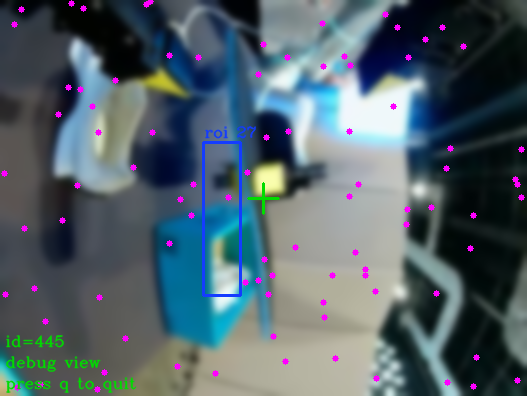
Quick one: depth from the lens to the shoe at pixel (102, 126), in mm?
266 millimeters
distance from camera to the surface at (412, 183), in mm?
5152 millimeters
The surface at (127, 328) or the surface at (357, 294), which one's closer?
the surface at (127, 328)
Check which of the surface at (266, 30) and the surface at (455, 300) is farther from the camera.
the surface at (455, 300)
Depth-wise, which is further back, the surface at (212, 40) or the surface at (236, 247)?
the surface at (236, 247)
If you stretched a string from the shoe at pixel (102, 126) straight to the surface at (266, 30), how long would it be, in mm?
894 millimeters
